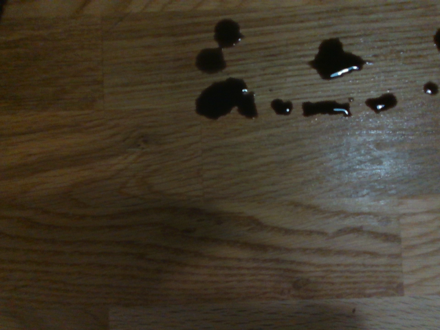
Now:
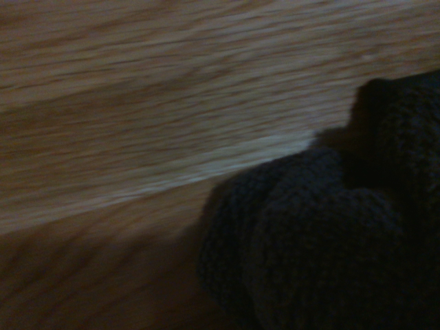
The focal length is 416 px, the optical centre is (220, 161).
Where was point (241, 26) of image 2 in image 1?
out of view
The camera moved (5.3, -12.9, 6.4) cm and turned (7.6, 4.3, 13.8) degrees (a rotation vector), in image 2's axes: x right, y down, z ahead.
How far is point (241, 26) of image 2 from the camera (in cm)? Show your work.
In image 1: out of view, so can't triangulate
Depth by eye ≈ 20.7 cm
